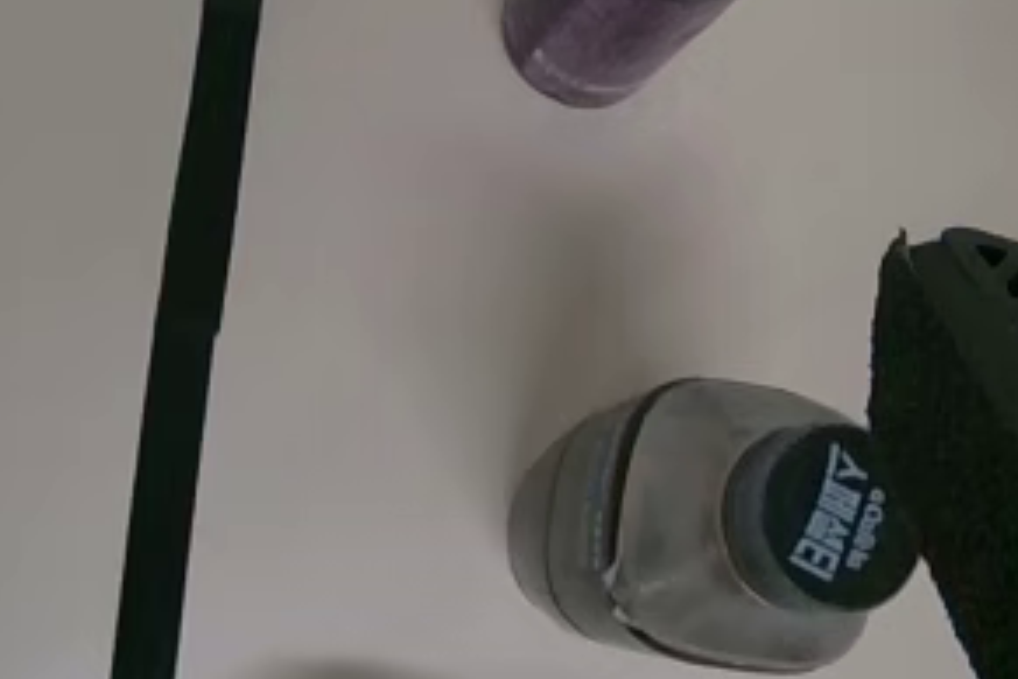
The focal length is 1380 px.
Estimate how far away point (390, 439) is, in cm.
43.0
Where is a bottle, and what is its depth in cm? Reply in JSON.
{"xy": [708, 523], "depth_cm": 30.5}
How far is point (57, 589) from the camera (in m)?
0.396
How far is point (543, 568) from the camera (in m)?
0.392
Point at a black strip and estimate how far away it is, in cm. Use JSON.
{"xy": [204, 204], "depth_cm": 43.4}
